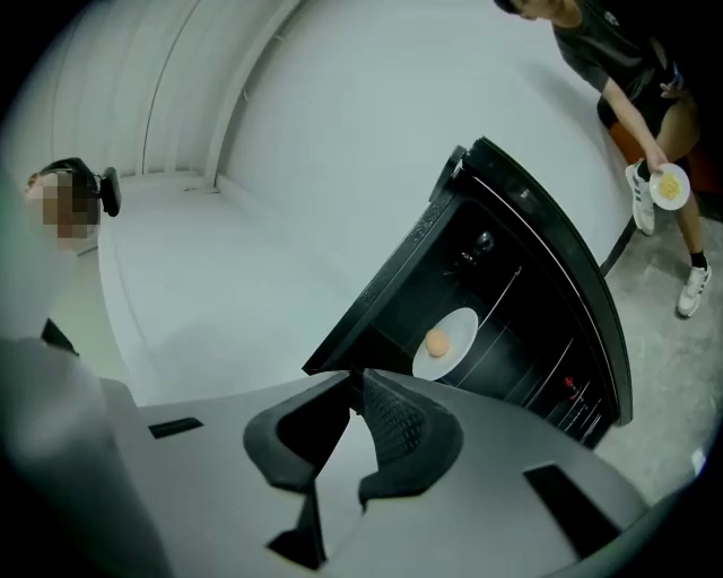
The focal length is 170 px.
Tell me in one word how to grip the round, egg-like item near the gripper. Gently
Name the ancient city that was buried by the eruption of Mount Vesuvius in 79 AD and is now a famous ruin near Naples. Pompeii
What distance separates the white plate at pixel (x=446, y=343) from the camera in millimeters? 269 mm
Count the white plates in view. Two plates
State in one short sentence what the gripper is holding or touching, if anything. The gripper isn't holding anything.
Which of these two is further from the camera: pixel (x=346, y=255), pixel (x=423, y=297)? Pixel (x=346, y=255)
